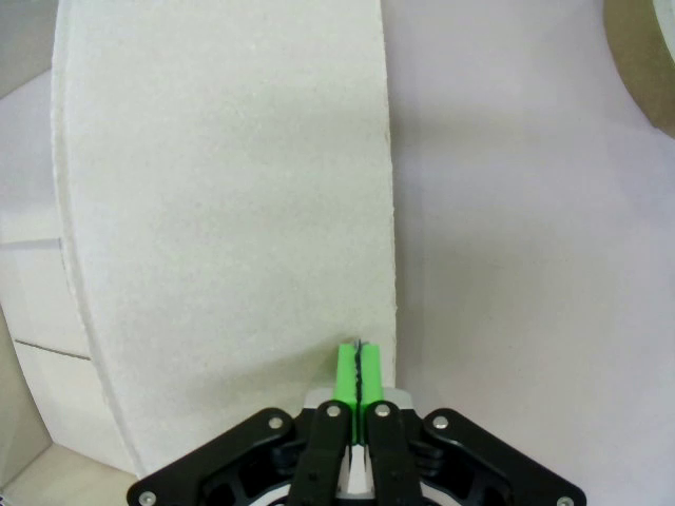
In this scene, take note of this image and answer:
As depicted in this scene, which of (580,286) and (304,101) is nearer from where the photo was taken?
(304,101)

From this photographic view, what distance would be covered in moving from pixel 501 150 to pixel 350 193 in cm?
8.3

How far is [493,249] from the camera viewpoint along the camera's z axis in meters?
0.18

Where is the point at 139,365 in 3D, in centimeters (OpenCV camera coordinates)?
(-7.0, 3.6, 11.7)

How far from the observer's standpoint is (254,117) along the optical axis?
116 mm

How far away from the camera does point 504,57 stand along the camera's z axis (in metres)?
0.15

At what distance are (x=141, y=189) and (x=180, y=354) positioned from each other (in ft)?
0.19

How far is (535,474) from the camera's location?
6.9 centimetres

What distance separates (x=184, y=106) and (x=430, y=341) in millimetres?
161

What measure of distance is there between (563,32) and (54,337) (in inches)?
15.85

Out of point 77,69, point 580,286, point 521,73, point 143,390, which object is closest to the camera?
point 77,69

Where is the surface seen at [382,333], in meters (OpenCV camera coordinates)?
(0.018, 0.030, 0.155)

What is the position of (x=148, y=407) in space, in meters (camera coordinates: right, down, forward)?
(-0.071, 0.054, 0.121)

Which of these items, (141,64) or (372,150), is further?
(372,150)

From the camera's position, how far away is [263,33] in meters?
0.11

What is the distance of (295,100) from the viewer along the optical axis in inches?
4.77

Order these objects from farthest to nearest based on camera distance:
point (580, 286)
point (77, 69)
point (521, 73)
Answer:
point (580, 286) > point (521, 73) > point (77, 69)

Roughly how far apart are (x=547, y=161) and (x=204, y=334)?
0.563 ft

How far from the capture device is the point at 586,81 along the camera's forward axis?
0.480 ft

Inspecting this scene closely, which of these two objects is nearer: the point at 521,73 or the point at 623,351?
the point at 521,73

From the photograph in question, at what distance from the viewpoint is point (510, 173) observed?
16.6 centimetres

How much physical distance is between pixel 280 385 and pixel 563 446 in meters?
0.20

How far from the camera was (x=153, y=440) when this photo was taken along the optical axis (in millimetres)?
125
